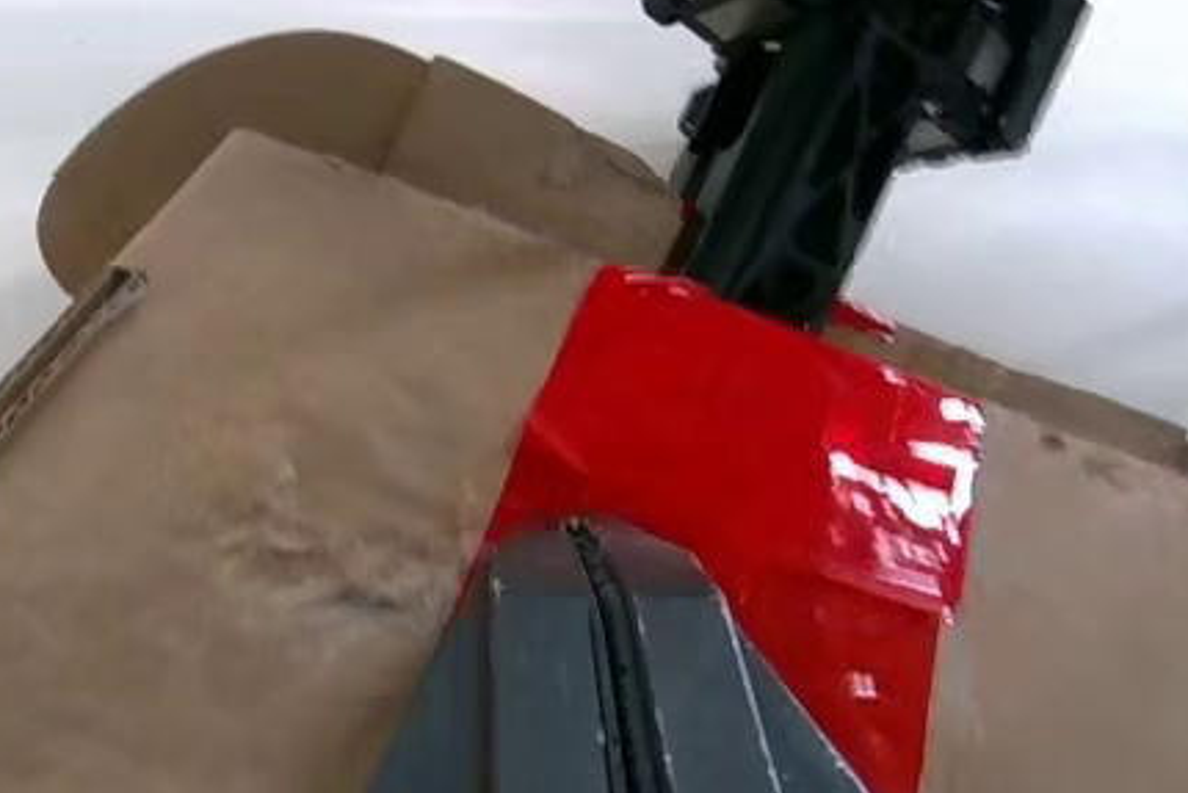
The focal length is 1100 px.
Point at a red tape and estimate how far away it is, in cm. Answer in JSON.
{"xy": [777, 446], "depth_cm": 11.0}
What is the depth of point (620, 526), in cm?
9.7
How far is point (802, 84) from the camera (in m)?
0.15
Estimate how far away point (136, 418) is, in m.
0.11
